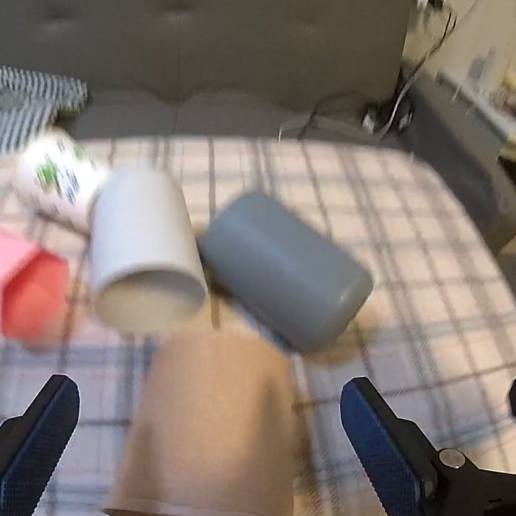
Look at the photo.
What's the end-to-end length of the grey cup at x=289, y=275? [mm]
103 mm.
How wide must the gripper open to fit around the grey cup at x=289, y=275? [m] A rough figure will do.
0.07 m.
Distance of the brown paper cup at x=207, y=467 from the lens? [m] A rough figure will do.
0.12 m.
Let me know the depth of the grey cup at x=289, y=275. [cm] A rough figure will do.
22 cm.
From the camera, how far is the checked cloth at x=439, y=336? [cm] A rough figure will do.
26 cm.
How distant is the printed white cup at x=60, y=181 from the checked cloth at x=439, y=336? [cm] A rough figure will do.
32 cm.
